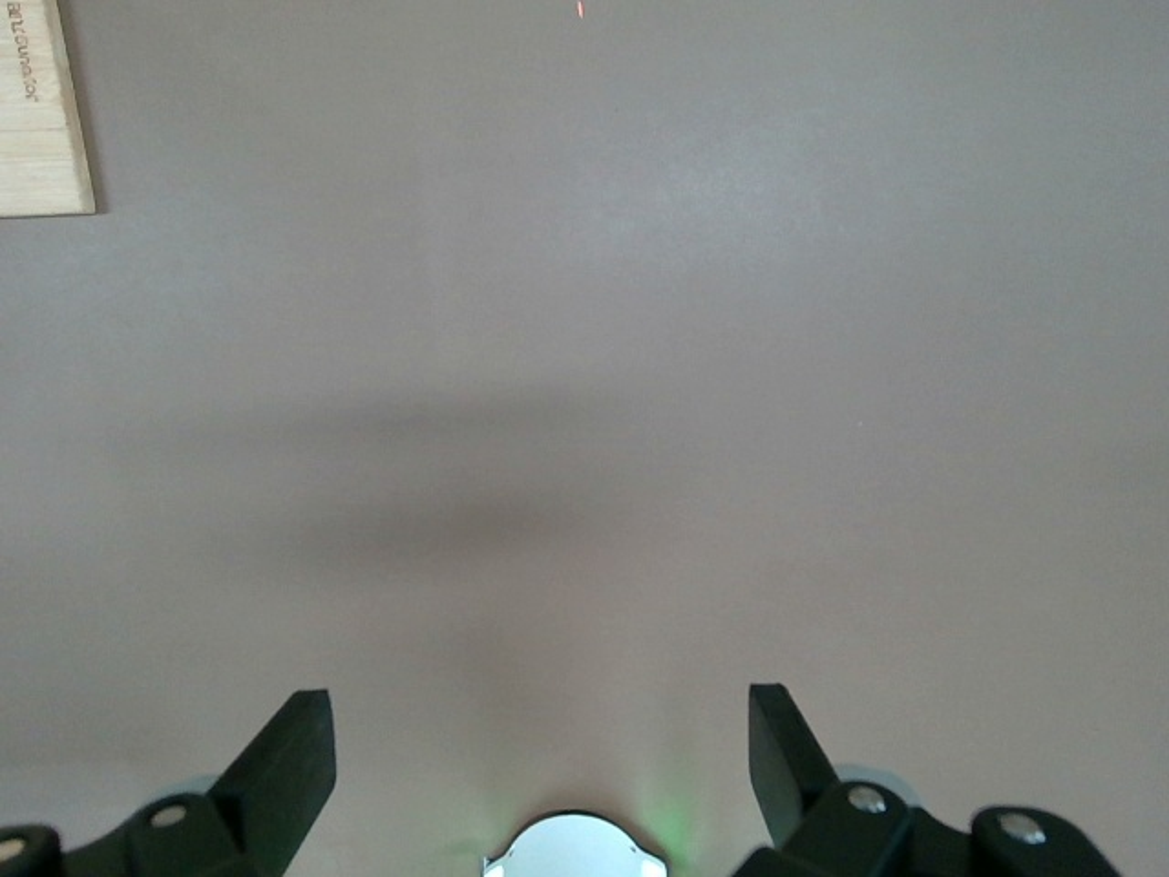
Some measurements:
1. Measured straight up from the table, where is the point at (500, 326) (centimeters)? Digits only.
0.0
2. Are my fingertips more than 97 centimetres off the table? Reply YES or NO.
NO
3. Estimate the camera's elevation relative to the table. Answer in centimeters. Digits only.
61.1
